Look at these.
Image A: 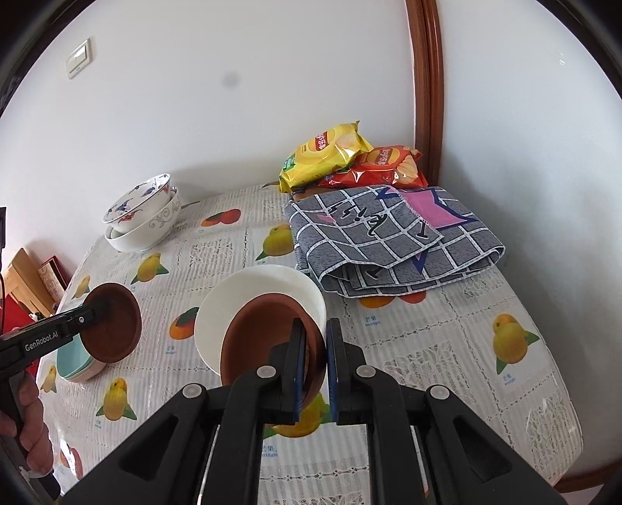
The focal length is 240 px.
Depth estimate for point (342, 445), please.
About 161 millimetres.
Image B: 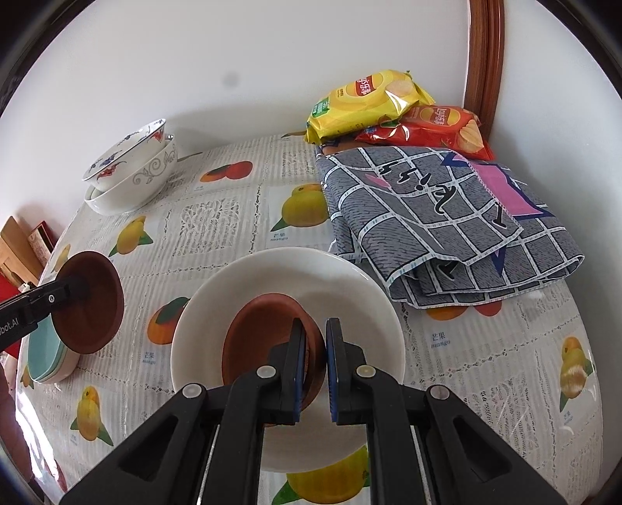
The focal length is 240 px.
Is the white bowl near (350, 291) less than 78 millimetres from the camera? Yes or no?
No.
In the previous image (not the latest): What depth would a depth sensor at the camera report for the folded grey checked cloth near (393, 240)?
About 292 millimetres.
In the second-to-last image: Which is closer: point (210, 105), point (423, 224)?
Point (423, 224).
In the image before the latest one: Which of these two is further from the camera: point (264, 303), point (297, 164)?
Point (297, 164).
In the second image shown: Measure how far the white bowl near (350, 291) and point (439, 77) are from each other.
About 495 millimetres.
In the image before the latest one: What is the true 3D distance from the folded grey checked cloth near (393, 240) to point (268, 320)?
About 220 millimetres.
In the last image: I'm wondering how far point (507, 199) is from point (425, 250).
About 166 millimetres.
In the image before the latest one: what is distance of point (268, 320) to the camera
About 119 millimetres.
